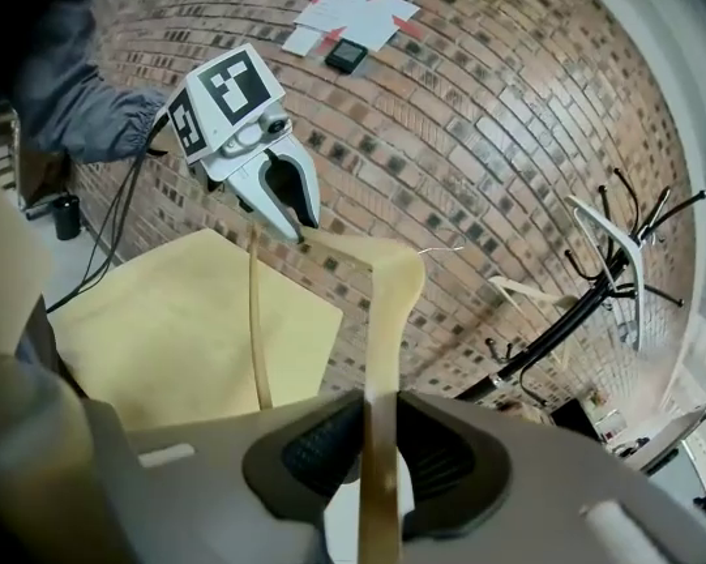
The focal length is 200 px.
Prompt: Quick check: how far is the surface at (362, 214) from the surface at (484, 159)? In cm, please. A rough figure will do. Number only.
Response: 37

Prompt: Based on this photo, what's the distance between the surface at (465, 187) and the surface at (208, 354)? In cm, please. A rough figure will do. Number only.
Response: 74

Prompt: How far away does the surface at (484, 159) sit from the point where this was shot? In cm, please. A rough figure will do. Number only.
Response: 41

Prompt: Say which is more distant from the camera: the surface at (282, 159) or the surface at (230, 375).
Response: surface at (230, 375)

Prompt: Which is closest to the camera between the surface at (208, 354) and the surface at (362, 214)?
Response: surface at (208, 354)

Prompt: Give an estimate of the distance between the surface at (282, 159) and the surface at (230, 375). In cm, please. A rough figure will do. Number only.
Response: 40

Prompt: If I'm looking through this camera, how far away is the surface at (465, 187)? In cm, please. A rough figure will do. Number only.
Response: 46

